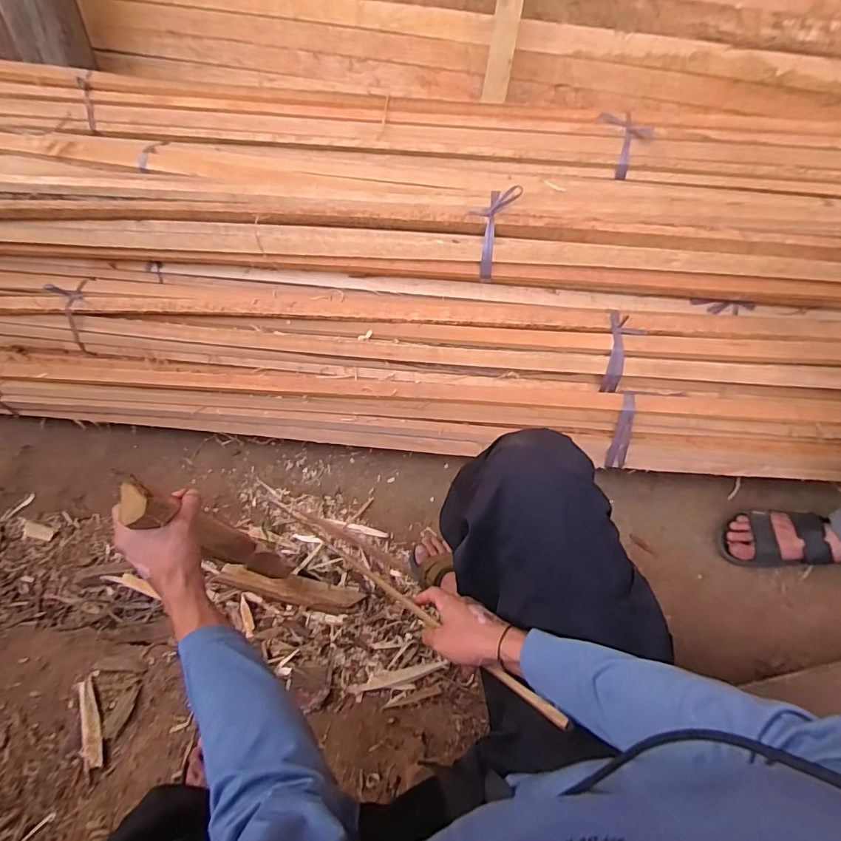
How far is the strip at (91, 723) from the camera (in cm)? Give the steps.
Edge pixels: (87, 677), (93, 770)
Real size ~ 14.6 cm
Apparent size = sqrt((93 - 87)**2 + (770 - 677)**2) = 93 px
Focal length ~ 460 px
Distance = focal length * real size / apparent size = 460 * 14.6 / 93 = 72.2 cm
